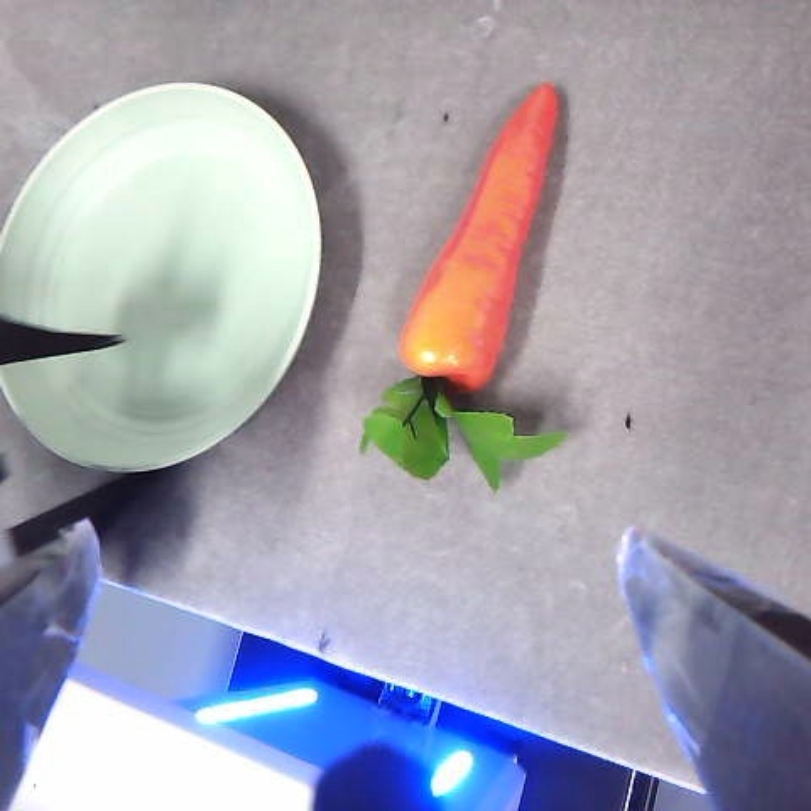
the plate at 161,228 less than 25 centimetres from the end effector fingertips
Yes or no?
No.
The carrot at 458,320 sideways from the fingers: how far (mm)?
37 millimetres to the right.
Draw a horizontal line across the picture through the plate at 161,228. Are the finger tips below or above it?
Below.
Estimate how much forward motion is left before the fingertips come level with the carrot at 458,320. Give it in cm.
17.5 centimetres.
